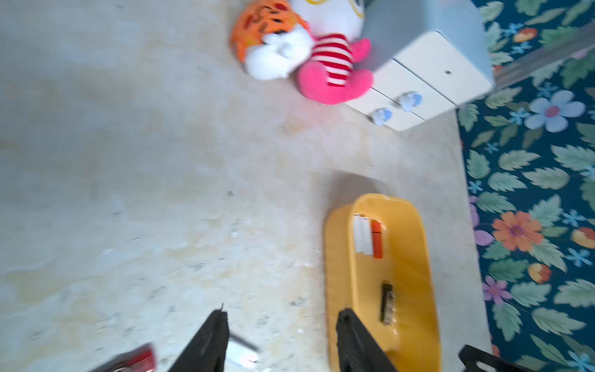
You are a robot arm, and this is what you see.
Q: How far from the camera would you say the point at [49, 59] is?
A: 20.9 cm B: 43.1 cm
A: A
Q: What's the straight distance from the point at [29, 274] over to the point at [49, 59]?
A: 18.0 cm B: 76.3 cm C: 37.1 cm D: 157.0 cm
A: A
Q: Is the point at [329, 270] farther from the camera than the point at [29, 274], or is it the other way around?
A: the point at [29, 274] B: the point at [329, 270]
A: B
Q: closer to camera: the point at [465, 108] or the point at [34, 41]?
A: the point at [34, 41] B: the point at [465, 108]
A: A
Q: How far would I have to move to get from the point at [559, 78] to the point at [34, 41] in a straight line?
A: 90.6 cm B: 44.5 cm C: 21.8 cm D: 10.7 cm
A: A
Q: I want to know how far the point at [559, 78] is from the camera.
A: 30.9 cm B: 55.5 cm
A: B
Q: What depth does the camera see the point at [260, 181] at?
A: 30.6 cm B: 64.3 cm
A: A
